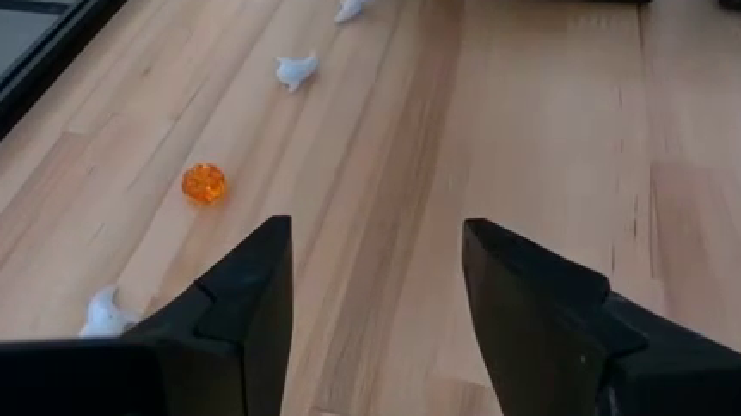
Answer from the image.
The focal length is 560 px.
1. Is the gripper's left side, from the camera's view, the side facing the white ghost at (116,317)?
Yes
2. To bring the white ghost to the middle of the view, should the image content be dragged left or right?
Right
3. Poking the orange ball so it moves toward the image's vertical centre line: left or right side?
Left
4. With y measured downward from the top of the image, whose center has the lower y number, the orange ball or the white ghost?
The orange ball
